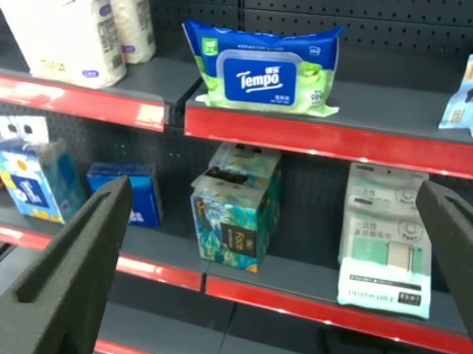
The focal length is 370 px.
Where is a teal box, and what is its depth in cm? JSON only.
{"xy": [36, 168], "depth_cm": 76.2}
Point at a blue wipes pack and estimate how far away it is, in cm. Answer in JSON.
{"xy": [268, 72], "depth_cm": 47.4}
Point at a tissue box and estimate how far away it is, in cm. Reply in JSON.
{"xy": [145, 215], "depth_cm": 84.9}
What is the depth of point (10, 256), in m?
1.20
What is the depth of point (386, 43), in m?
0.67
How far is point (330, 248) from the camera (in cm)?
84.2
